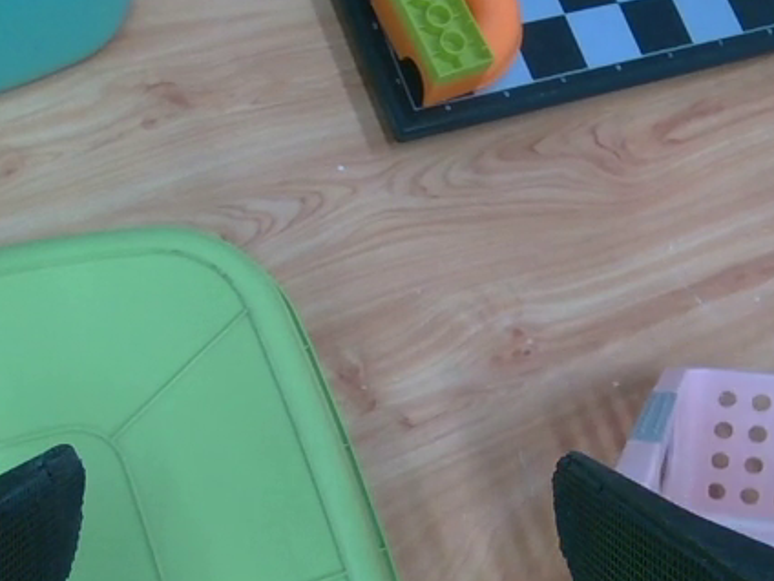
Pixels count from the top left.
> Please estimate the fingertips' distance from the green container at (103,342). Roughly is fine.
7 inches
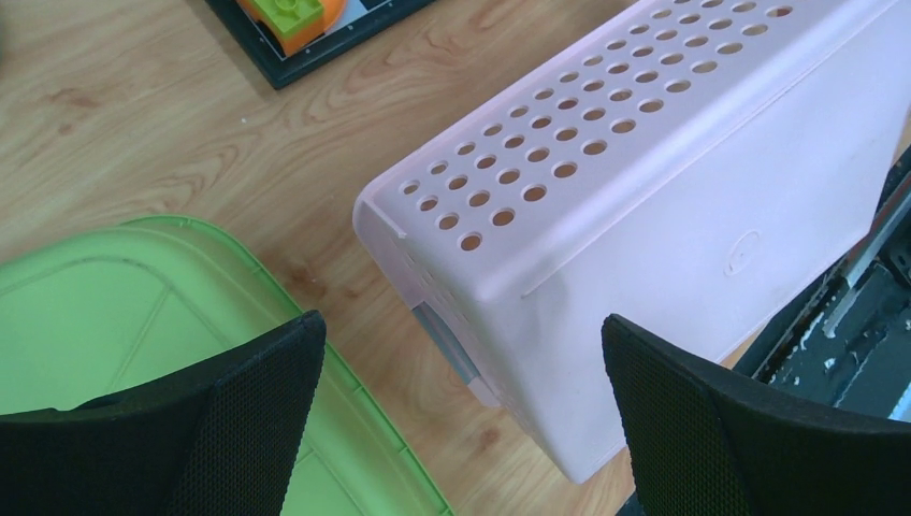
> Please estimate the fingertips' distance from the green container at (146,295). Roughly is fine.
6 inches
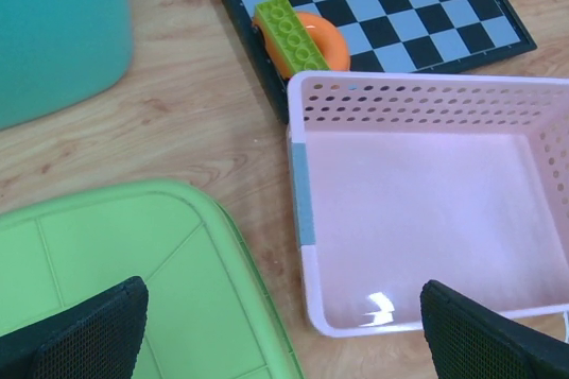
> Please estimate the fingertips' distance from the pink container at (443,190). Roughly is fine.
14 inches
